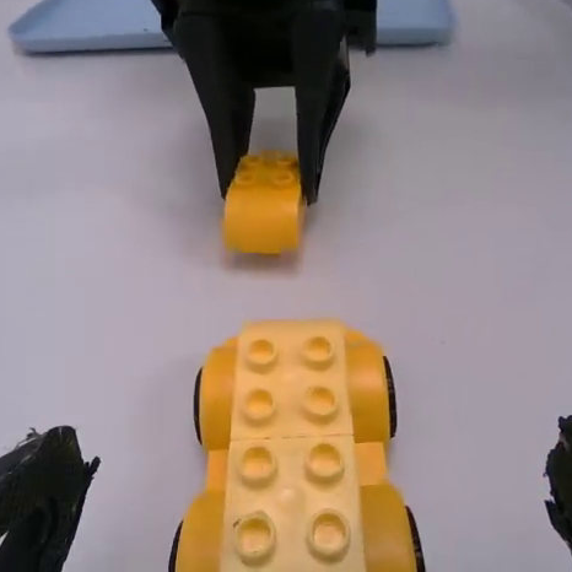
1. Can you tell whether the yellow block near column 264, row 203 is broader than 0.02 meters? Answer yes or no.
yes
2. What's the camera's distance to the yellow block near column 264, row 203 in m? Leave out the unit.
0.204
